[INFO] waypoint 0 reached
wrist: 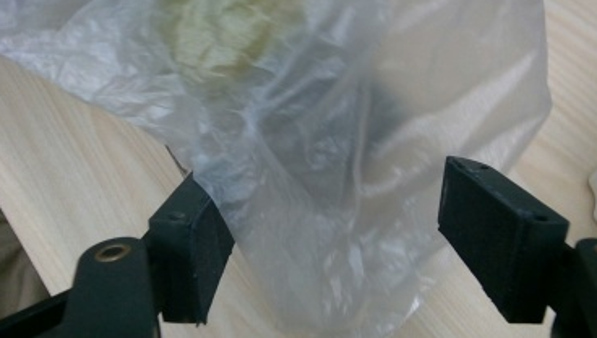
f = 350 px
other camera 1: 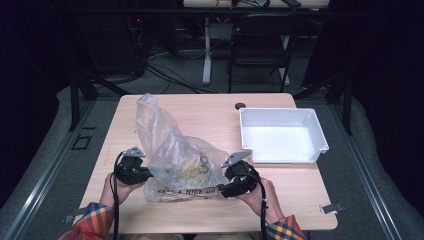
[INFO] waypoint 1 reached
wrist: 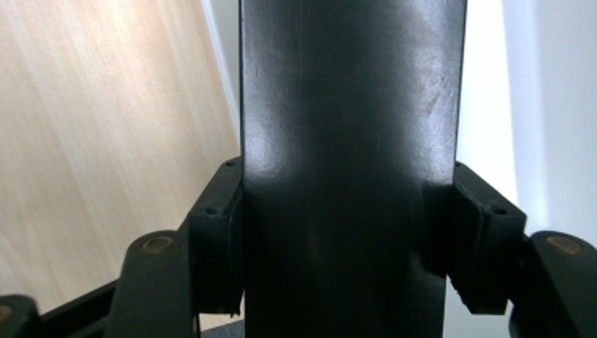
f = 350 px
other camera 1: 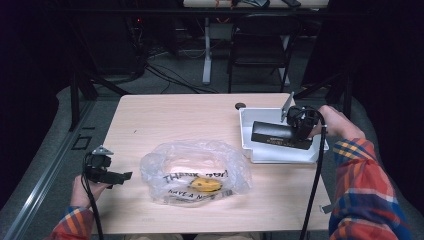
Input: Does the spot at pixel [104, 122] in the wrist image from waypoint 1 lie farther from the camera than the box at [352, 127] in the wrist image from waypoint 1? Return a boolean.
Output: True
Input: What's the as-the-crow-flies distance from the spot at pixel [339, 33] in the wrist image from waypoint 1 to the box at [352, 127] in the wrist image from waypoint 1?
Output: 2.1 cm.
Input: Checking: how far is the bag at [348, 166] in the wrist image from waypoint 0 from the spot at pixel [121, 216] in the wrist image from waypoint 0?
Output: 12.6 cm.
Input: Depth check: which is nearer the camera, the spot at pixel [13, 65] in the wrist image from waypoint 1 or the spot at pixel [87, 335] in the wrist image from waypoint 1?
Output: The spot at pixel [87, 335] in the wrist image from waypoint 1.
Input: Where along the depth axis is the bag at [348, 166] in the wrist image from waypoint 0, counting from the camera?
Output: 19.5 cm.
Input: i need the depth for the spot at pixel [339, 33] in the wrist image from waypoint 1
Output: 7.7 cm.
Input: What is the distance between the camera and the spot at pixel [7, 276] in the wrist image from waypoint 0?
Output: 21.6 cm.
